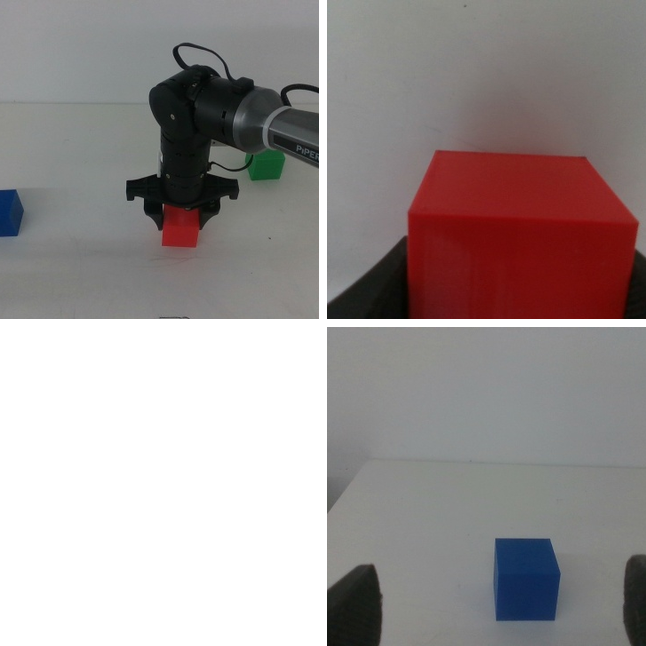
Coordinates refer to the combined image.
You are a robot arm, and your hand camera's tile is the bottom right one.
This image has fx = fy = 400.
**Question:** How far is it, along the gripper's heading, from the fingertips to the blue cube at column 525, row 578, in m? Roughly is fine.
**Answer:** Approximately 0.17 metres.

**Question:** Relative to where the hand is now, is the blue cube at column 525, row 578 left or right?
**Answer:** Confirmed: right.

